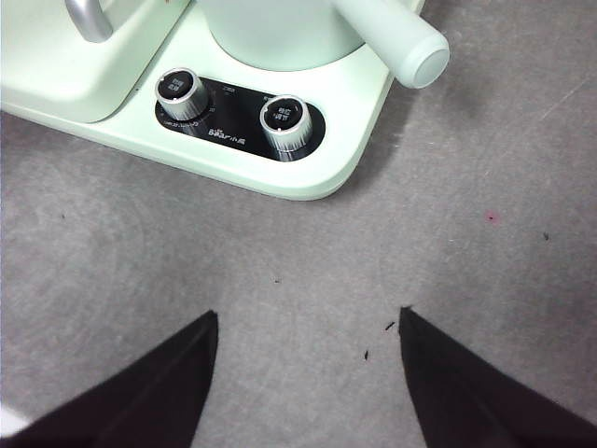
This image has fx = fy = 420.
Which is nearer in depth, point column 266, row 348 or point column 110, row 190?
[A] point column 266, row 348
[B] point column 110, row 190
[A]
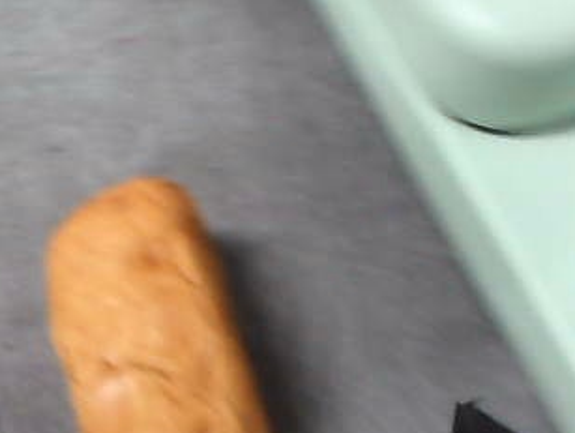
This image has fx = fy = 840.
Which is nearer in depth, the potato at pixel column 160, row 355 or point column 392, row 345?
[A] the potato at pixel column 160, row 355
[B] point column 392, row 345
[A]
